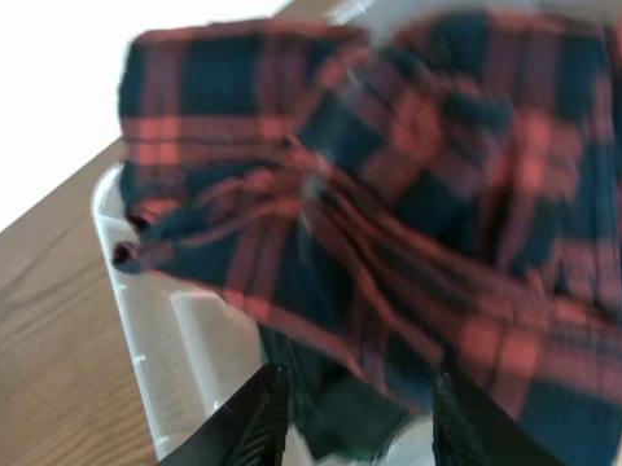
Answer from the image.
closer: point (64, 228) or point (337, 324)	point (337, 324)
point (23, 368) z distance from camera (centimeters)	50
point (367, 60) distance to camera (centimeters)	21
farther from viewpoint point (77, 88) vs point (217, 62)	point (77, 88)
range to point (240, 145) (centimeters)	24
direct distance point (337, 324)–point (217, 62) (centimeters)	16
